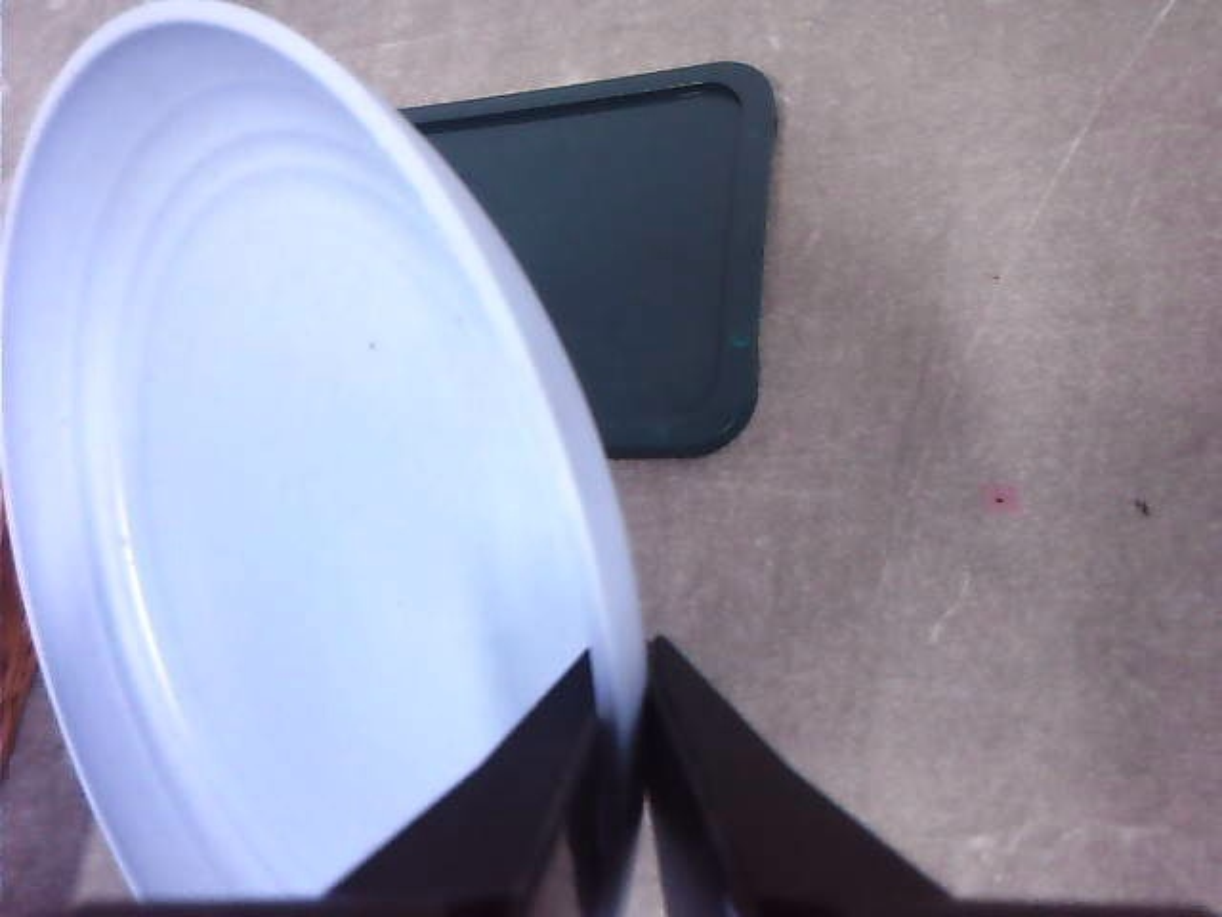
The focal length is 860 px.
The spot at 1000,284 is 0 centimeters above the tabletop.
